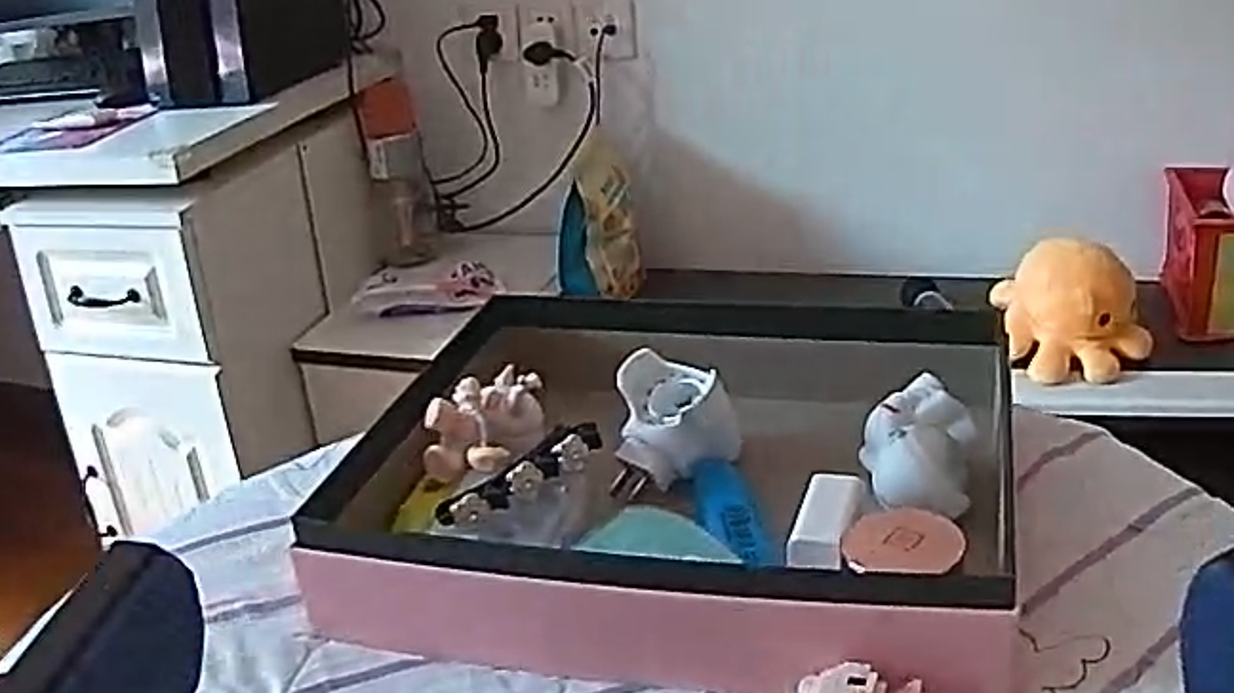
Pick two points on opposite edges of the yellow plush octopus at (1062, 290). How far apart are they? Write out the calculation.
Physical size ≈ 17.3 cm
Endpoints: (1044, 240), (1097, 383)
Size in pixels = √((1097 - 1044)² + (383 - 240)²) = 153 px
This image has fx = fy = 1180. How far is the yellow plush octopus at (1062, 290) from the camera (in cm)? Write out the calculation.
Distance from the camera = focal length · physical size / size in pixels = 1180 · 17.3 / 153 = 133.4 cm
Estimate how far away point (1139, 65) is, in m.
1.444
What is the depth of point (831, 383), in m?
0.607
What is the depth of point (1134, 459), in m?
0.531
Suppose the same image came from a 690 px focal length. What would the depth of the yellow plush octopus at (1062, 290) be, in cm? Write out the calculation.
Distance from the camera = focal length · physical size / size in pixels = 690 · 17.3 / 153 = 78.0 cm
